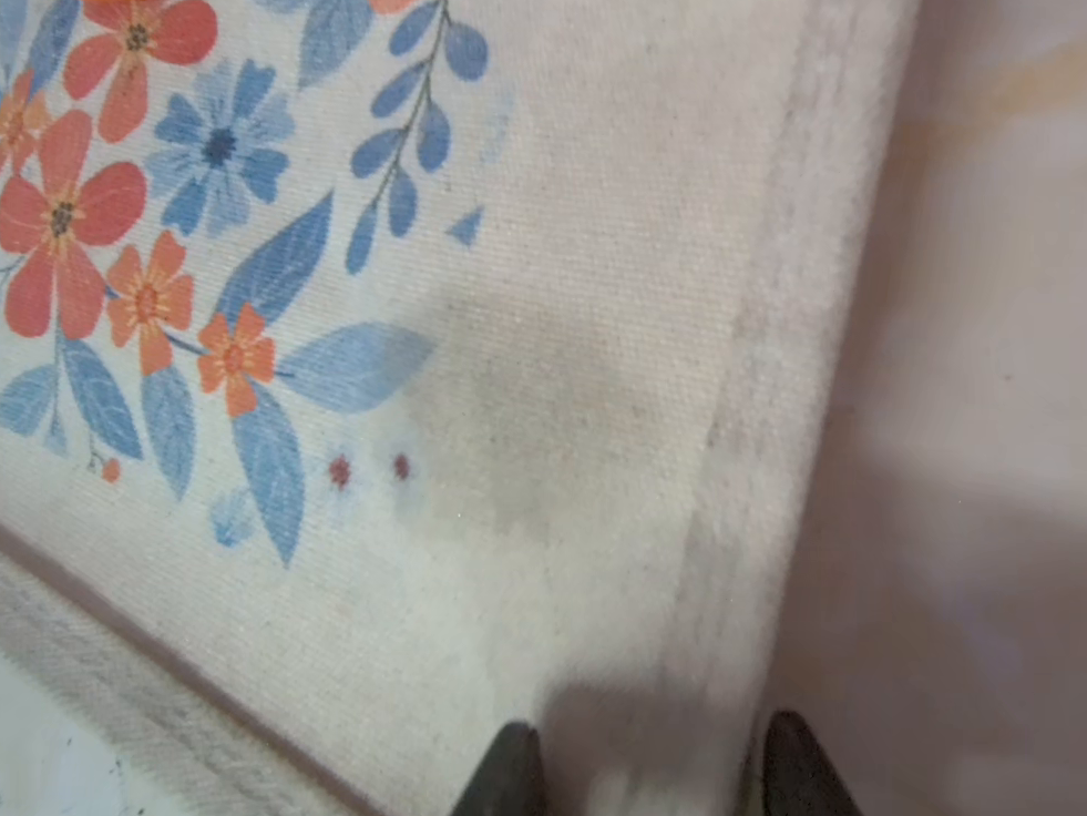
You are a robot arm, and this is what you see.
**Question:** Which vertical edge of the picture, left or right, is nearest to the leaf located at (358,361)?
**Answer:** left

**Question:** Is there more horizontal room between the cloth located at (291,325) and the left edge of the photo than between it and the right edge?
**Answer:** no

